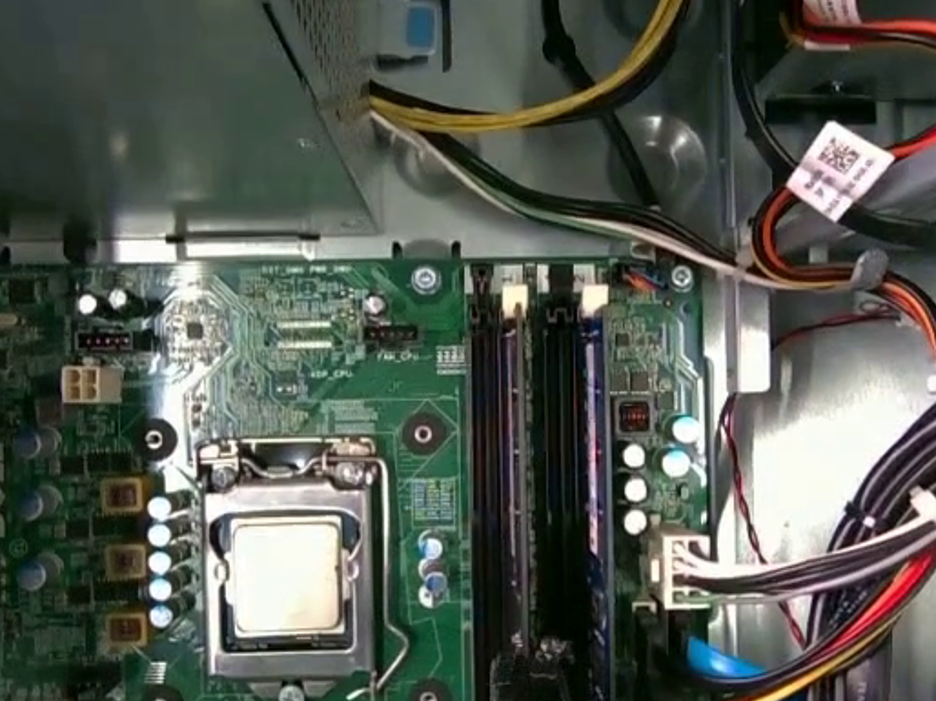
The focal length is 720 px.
If my eyes are on the white connector seen at (88, 385) and I'm where the camera is, should I glance left or right to spot the CPU socket seen at (290, 534)? Answer: Right.
Is it wrong to say the white connector seen at (88, 385) isn't to the left of the CPU socket seen at (290, 534)? Answer: Yes.
Cropping in from just one edge, from which edge, bottom or top, would the CPU socket seen at (290, 534) survive longer than the white connector seen at (88, 385)? Answer: Top.
Which of the white connector seen at (88, 385) or the CPU socket seen at (290, 534) leaves more empty space between itself and the top of the image? Answer: The CPU socket.
